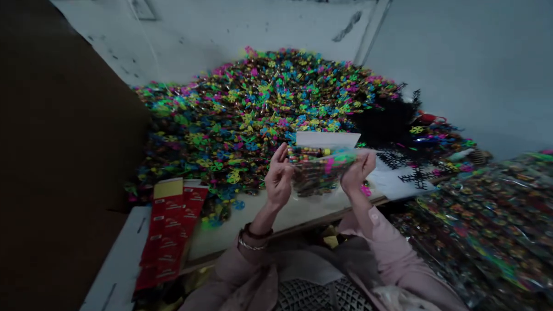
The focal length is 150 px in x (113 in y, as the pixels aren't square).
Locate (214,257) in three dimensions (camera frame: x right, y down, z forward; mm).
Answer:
(-139, 309, 360)

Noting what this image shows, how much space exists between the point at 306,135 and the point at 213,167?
16.70 inches

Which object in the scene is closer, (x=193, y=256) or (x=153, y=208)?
(x=193, y=256)

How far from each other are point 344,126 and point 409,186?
463 millimetres

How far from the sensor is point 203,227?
0.487 m

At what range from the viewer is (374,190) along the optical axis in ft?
1.685

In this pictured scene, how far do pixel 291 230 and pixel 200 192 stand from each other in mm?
333

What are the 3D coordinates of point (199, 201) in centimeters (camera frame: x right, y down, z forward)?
(-24.3, 19.7, 51.3)

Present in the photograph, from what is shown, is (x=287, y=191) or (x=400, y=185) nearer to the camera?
(x=287, y=191)

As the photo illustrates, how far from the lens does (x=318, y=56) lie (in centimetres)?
88.1

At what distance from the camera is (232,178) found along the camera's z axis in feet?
1.636

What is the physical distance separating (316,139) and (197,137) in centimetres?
51.9

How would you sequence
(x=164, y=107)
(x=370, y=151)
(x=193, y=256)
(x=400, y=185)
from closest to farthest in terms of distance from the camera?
(x=370, y=151)
(x=193, y=256)
(x=400, y=185)
(x=164, y=107)

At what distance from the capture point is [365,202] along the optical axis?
0.268 metres

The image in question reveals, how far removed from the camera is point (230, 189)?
0.564 metres

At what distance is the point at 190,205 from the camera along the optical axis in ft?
1.689

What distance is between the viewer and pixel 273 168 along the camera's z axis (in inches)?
10.47

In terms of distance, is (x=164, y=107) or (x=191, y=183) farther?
(x=164, y=107)

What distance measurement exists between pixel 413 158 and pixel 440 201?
0.974ft

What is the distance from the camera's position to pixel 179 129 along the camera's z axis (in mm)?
708

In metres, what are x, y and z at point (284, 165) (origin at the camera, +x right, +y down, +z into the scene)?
(0.016, 0.024, 0.256)

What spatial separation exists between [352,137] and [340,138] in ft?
0.066

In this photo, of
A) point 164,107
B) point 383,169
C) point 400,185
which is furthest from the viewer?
point 164,107
